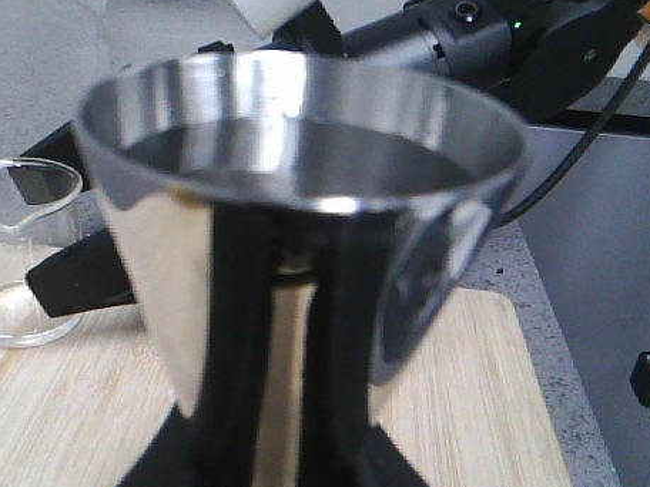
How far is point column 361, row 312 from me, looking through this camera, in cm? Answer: 6.6 cm.
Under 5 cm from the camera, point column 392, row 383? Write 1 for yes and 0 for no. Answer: 0
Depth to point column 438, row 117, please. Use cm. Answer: 9.9 cm.
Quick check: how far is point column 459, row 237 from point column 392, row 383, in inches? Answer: 1.0 in.
